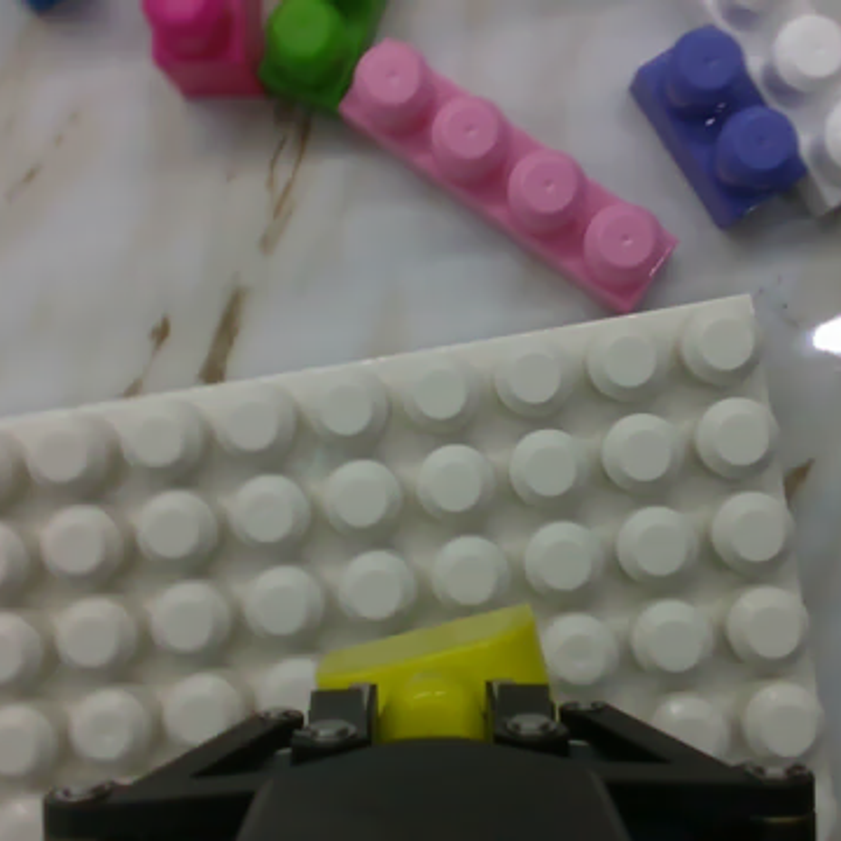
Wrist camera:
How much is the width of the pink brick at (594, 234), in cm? ~3.0cm
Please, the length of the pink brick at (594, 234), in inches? ~4.8in
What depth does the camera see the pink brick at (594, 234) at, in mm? ~354mm
